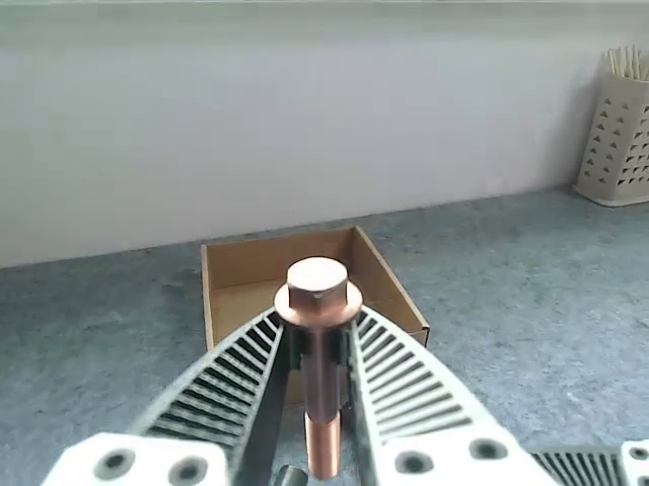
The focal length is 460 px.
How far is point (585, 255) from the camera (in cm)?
50.0
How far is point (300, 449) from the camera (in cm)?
29.8
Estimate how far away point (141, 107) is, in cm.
43.3
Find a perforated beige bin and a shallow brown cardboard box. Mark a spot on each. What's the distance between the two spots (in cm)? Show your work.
Perforated beige bin: at (614, 171), depth ≈ 58.2 cm
Shallow brown cardboard box: at (244, 272), depth ≈ 43.3 cm
Gap in the image plane ≈ 45.8 cm
Depth gap = 58.2 - 43.3 = 14.9 cm
Total distance = √(gap in the image plane² + depth gap²) = √(45.8² + 14.9²) = 48.2 cm
